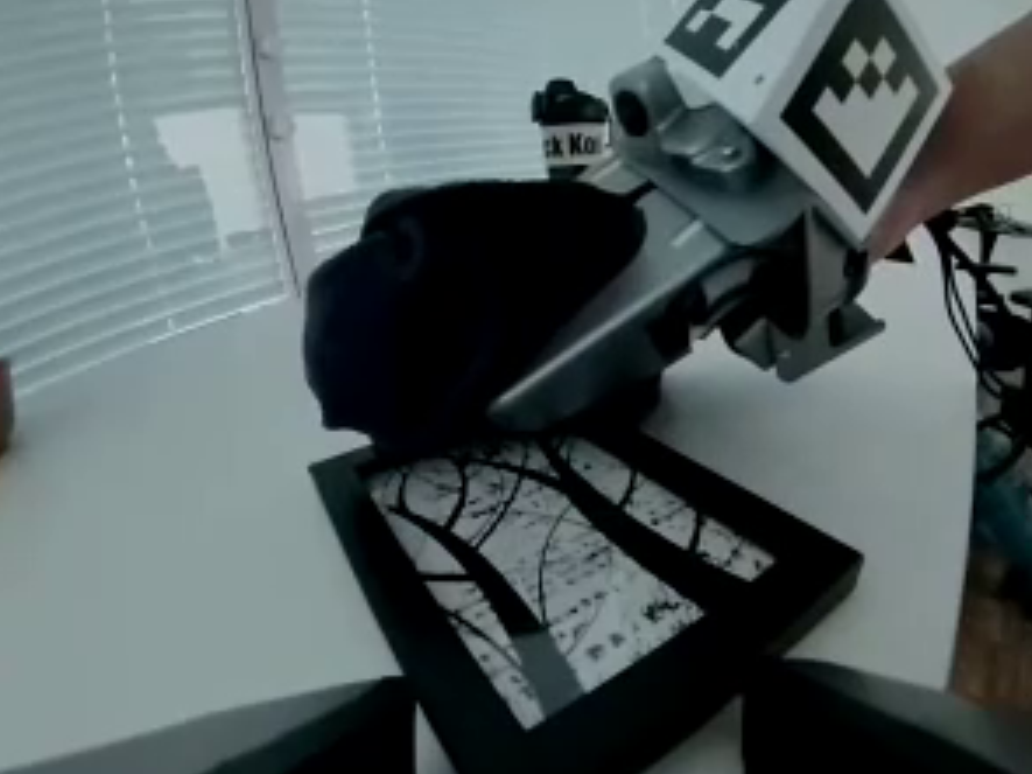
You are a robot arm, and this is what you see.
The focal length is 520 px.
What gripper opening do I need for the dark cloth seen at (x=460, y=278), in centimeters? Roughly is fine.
7 centimeters
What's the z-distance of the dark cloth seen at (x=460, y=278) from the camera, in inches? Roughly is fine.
6 inches
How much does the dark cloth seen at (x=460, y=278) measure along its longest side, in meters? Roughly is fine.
0.10 meters
